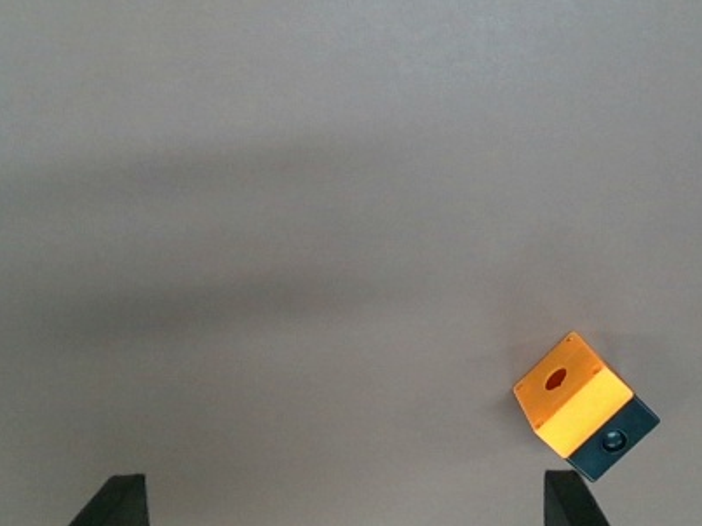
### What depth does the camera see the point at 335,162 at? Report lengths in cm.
around 51.0 centimeters

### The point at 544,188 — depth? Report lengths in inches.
around 20.3 inches

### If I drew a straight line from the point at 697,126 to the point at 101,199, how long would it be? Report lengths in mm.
around 460 millimeters

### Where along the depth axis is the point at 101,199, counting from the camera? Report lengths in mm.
around 519 millimeters

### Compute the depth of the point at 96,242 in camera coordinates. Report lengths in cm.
around 52.8 centimeters

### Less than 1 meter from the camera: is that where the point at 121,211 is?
yep

